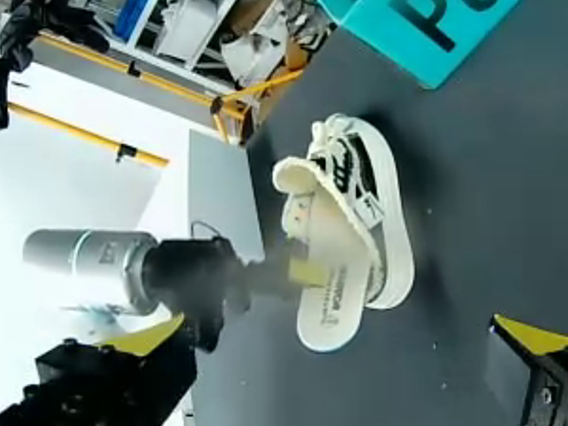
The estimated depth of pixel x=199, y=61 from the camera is 274.8 cm.
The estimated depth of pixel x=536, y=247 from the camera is 29.3 cm.
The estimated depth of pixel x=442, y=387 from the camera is 33.9 cm.
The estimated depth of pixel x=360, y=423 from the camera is 41.2 cm.
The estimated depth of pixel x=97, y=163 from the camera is 212.4 cm.
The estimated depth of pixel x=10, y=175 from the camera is 171.1 cm.
